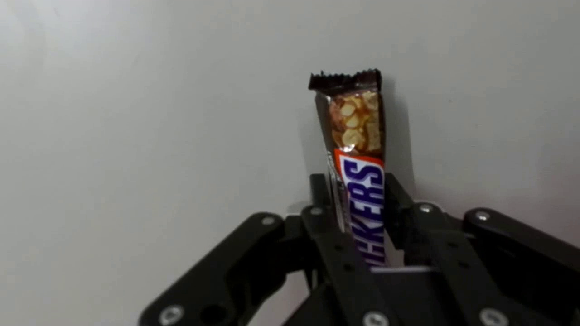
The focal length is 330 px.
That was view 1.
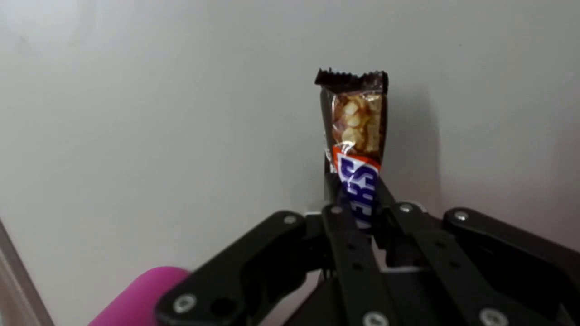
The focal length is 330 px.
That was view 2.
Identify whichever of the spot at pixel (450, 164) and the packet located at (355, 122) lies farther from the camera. spot at pixel (450, 164)
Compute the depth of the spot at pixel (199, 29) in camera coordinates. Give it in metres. 0.187
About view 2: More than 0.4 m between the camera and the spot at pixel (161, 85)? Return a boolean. False
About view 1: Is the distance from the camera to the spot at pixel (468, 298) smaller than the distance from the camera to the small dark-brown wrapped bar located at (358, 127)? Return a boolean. True
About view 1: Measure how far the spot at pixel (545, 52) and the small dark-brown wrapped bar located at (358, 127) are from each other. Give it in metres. 0.101
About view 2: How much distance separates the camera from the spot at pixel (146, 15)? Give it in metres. 0.186
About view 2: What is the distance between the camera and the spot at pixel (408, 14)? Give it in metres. 0.181
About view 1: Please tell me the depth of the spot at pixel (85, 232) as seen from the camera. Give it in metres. 0.190
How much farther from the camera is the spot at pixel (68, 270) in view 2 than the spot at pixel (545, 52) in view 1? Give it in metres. 0.079
